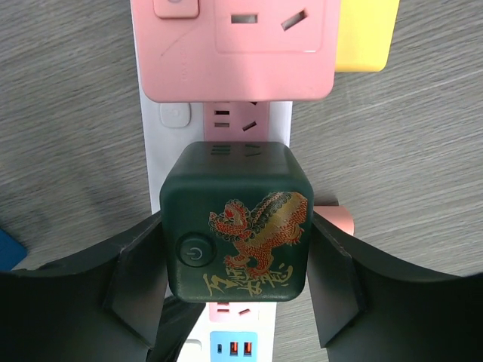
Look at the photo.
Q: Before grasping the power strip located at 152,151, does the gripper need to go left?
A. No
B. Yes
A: B.
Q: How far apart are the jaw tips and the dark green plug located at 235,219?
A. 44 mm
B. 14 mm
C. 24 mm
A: A.
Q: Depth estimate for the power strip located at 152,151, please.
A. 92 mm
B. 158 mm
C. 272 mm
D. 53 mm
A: B.
